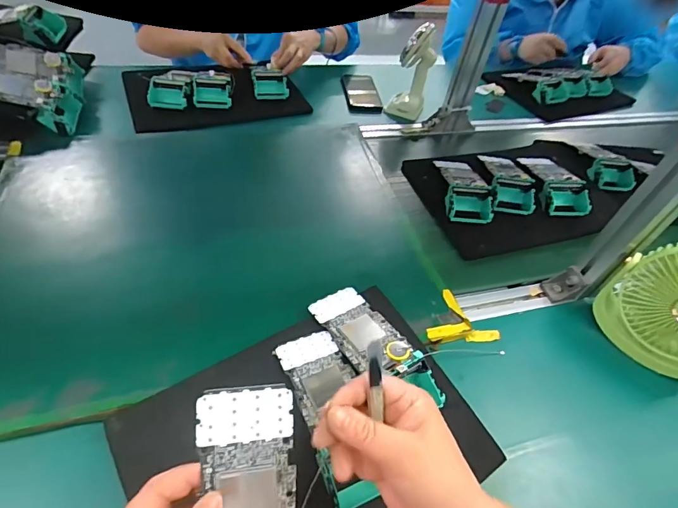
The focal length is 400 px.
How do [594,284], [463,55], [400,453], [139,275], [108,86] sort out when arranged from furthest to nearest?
[108,86] > [463,55] > [139,275] > [594,284] > [400,453]

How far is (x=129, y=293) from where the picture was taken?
2.170 feet

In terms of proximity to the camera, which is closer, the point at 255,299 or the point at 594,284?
the point at 594,284

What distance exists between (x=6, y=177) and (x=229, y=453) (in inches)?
23.62

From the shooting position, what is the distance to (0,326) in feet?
1.782

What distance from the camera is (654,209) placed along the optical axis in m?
0.477

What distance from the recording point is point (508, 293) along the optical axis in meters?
0.610

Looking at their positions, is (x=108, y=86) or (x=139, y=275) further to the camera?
(x=108, y=86)

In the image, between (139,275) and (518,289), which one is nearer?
(518,289)

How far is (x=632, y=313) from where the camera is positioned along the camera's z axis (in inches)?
21.12

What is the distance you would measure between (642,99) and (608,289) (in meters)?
1.370

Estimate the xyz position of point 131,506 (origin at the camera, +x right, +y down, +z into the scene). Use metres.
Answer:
(-0.131, 0.159, 0.253)

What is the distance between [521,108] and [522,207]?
446 mm

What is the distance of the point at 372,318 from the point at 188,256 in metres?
0.395

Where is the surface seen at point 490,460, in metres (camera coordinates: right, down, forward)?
(0.163, 0.222, 0.434)

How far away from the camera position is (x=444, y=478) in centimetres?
26.3

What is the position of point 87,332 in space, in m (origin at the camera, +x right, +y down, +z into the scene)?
(-0.386, 0.121, 0.618)

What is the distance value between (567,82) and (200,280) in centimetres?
100.2

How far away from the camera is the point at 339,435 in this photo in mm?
266

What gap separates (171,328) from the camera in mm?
686

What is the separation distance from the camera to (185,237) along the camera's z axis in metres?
0.717

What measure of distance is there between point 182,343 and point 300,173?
1.239 ft

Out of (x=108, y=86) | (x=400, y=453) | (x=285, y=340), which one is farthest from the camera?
(x=108, y=86)
